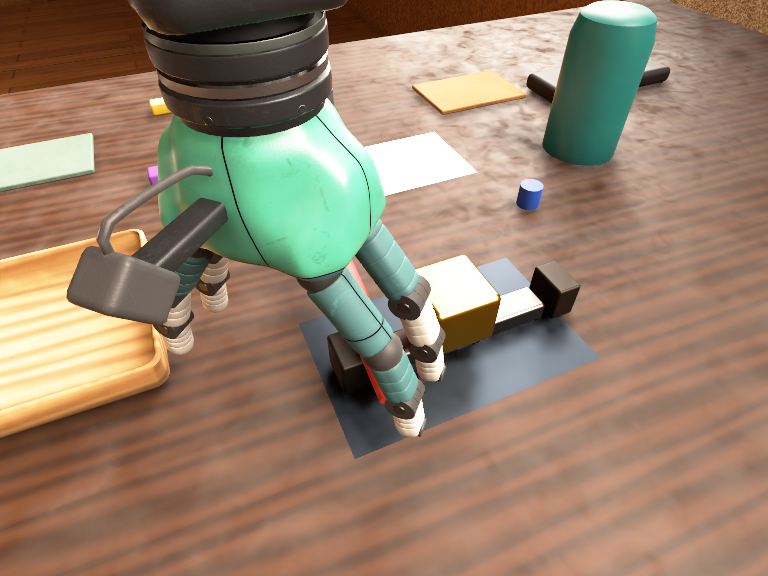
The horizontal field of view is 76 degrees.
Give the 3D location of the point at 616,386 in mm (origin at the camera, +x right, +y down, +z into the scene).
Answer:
(160, 68, 335)

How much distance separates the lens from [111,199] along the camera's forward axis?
49.4 cm

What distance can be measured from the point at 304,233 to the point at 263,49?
6.1 cm

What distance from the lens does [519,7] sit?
192.8 centimetres

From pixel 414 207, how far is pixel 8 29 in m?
4.07

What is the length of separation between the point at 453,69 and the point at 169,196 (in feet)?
2.11

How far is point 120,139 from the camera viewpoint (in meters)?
0.58

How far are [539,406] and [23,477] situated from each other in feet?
1.06

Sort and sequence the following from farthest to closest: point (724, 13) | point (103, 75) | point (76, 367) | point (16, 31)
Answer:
point (16, 31)
point (103, 75)
point (724, 13)
point (76, 367)

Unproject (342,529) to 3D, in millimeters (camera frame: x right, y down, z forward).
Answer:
(-23, 134, 269)

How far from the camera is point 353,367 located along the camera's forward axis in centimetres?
31.2

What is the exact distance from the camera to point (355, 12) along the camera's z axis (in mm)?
3461

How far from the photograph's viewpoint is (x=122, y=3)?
3647 millimetres

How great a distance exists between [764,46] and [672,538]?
0.89 metres

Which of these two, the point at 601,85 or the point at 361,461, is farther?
the point at 601,85

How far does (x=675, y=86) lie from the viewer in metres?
0.69

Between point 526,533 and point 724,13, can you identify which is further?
point 724,13

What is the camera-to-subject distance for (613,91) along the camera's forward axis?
480 mm

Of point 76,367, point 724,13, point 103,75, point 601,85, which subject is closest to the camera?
point 76,367

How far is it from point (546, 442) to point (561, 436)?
11 mm

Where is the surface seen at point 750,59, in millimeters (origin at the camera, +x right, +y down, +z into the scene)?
(572, -356, 760)

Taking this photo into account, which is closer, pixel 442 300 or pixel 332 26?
pixel 442 300

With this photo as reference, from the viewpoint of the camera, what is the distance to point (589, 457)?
29.9cm
